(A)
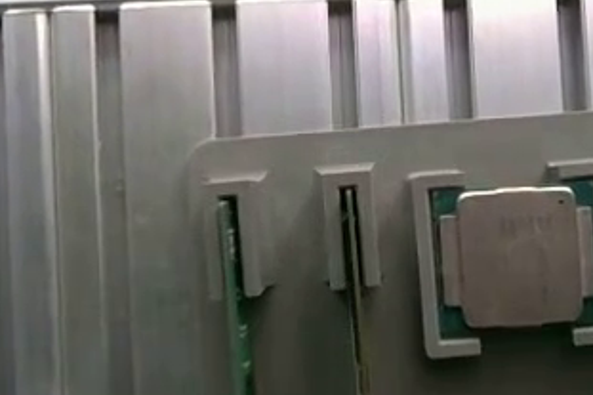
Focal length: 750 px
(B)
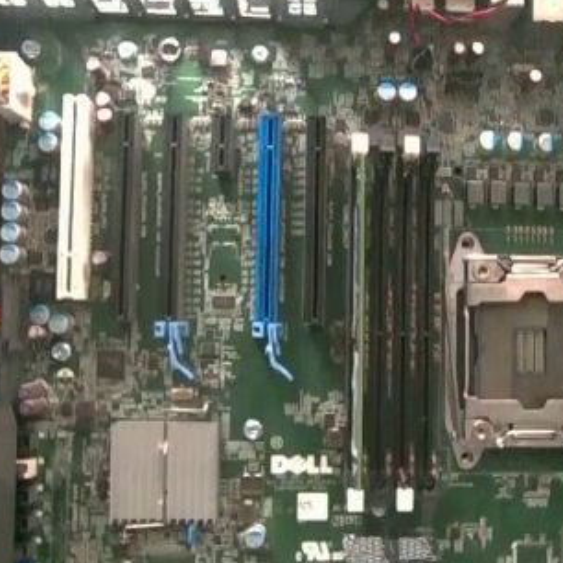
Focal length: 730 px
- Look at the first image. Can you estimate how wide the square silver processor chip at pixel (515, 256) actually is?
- approx. 38 millimeters
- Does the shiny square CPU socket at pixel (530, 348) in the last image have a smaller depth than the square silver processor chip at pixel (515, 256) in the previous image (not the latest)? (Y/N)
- N
